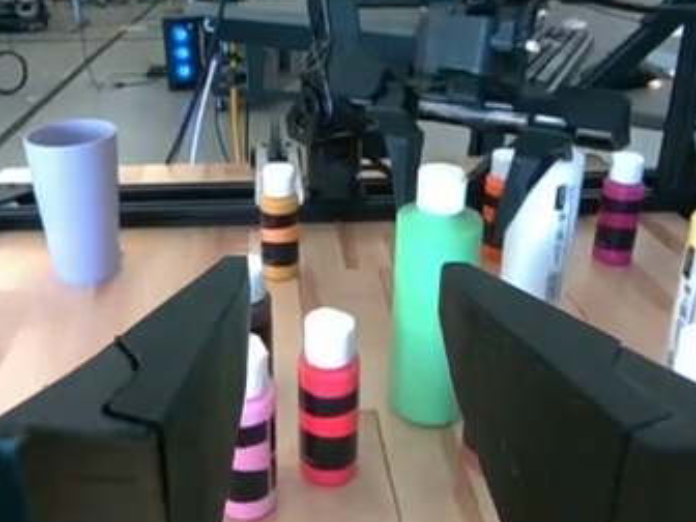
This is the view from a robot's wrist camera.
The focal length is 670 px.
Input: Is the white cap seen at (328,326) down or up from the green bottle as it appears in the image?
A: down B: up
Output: A
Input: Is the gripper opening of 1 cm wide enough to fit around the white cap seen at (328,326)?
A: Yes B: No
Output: B
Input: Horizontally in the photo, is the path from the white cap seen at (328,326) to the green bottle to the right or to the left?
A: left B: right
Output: B
